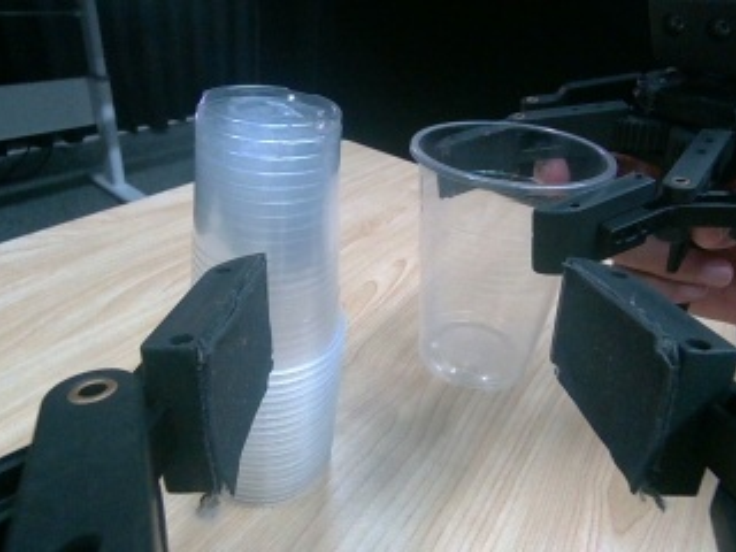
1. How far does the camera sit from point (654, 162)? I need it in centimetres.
21.1 cm, roughly.
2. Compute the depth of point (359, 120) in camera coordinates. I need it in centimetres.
138.3 cm or so.
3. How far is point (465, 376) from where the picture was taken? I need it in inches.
Point (465, 376) sits about 8.0 in away.
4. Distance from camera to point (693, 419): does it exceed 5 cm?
yes
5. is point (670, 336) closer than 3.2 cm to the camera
no
